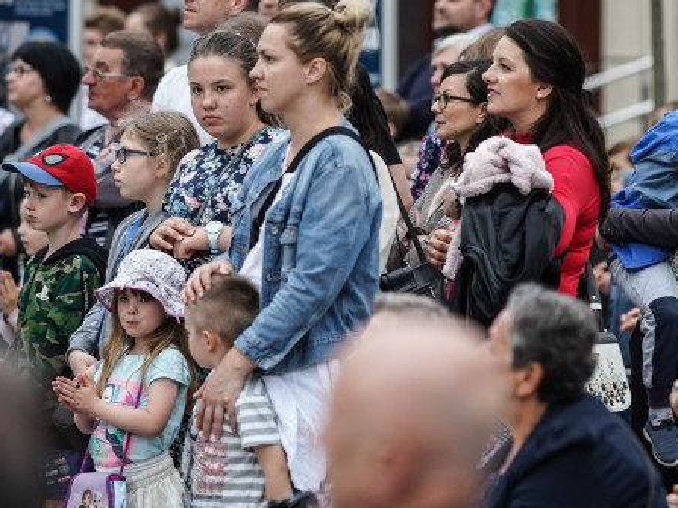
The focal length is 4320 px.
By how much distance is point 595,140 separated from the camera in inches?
554

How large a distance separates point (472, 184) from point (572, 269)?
1.78 feet

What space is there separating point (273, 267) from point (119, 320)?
1.35 metres

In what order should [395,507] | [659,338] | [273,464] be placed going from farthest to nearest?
[659,338]
[273,464]
[395,507]

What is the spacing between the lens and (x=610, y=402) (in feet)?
46.4

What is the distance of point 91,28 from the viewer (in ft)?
74.8

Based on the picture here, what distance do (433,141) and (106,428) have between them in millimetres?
3169

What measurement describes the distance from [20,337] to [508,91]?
242cm

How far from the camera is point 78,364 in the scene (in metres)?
14.1

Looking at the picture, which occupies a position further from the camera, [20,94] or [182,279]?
[20,94]

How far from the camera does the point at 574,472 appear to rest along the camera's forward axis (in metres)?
10.2

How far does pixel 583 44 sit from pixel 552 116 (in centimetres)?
1961

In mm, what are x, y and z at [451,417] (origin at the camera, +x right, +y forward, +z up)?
(169, 6525, -247)

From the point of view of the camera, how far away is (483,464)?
37.8ft

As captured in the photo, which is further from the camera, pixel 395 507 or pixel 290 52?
pixel 290 52

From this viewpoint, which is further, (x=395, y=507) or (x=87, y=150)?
(x=87, y=150)

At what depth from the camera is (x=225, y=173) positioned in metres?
14.1

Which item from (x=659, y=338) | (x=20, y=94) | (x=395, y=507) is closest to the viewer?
(x=395, y=507)

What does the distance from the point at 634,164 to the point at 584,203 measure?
2265 millimetres

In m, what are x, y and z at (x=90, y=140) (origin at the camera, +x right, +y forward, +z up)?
(-1.00, 17.35, 0.46)

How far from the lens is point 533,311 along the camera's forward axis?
1054 centimetres

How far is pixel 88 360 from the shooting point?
1410 centimetres

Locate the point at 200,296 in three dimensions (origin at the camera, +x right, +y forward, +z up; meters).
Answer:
(-0.41, 12.81, -0.13)
